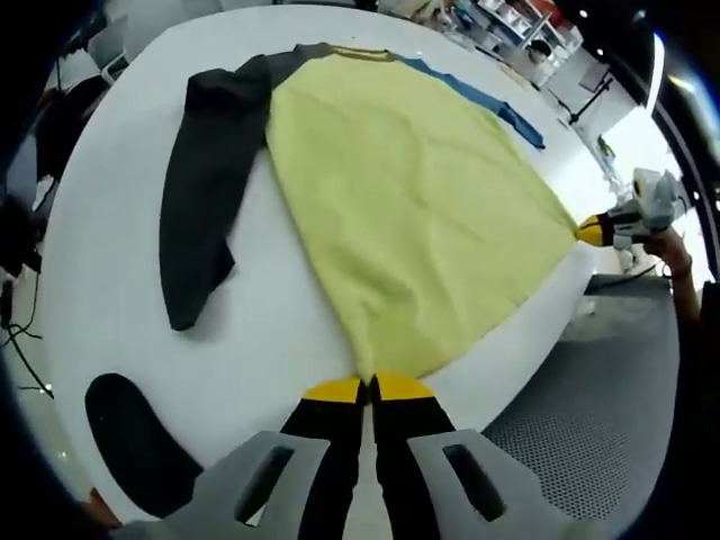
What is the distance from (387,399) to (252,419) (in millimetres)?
75

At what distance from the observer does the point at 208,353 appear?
0.102 metres

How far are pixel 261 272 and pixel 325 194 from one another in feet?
0.216

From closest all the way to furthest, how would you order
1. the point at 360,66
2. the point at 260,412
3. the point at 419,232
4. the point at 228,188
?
the point at 260,412 → the point at 228,188 → the point at 419,232 → the point at 360,66

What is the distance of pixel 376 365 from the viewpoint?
0.125 m

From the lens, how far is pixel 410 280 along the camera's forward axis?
14.5 cm

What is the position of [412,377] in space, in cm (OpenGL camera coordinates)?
(2.7, -6.2, -12.8)

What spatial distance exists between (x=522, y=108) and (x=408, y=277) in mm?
715

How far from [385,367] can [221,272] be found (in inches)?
4.16

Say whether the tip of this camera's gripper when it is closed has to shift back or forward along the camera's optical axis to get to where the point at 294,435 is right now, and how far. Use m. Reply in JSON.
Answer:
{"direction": "back", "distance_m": 0.067}

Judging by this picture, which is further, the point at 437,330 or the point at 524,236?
the point at 524,236

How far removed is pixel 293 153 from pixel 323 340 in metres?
0.131

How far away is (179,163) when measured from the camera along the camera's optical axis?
12.0 cm

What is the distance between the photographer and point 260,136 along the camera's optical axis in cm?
14.8

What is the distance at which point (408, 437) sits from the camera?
6.0cm

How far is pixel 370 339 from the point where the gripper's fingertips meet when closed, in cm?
1.4

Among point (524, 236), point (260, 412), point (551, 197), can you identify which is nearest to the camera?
point (260, 412)

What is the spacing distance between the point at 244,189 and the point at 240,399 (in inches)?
5.02

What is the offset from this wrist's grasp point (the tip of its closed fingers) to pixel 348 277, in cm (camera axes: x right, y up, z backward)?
(-0.7, 4.6, -1.3)

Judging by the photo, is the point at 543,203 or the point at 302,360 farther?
the point at 543,203

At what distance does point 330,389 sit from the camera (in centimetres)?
9.2

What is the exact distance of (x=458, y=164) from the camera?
0.682ft

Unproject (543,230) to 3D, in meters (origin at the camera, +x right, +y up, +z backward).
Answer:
(0.217, 0.049, -0.229)

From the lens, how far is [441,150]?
0.207 meters

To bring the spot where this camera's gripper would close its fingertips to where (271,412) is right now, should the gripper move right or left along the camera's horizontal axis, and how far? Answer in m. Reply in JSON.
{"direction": "left", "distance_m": 0.046}

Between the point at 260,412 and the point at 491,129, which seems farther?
the point at 491,129

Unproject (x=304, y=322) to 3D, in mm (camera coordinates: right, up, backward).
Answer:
(-33, -28, -123)
